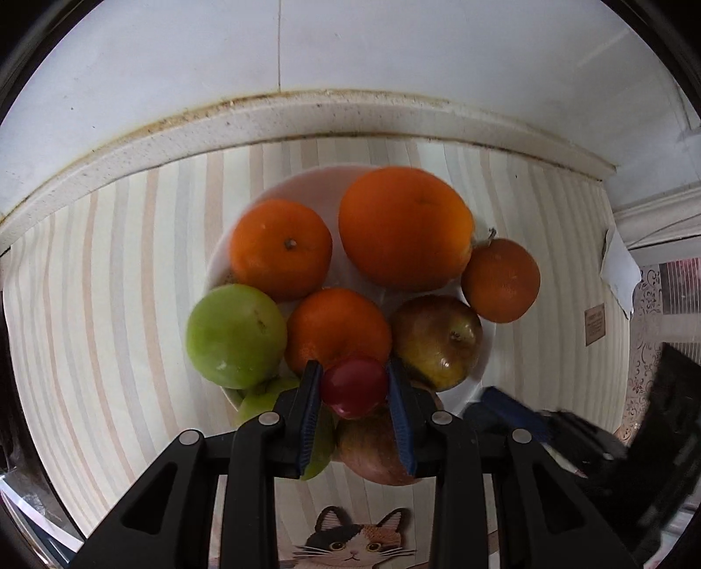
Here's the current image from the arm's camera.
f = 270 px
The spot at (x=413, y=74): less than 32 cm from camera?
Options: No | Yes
Yes
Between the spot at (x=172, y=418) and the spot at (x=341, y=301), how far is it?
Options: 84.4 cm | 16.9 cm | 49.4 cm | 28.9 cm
16.9 cm
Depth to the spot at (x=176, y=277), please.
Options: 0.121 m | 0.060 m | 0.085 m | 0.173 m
0.173 m
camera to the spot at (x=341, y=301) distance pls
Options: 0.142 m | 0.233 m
0.142 m
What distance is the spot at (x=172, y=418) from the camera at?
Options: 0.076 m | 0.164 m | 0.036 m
0.164 m
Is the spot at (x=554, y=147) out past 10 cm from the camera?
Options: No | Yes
Yes
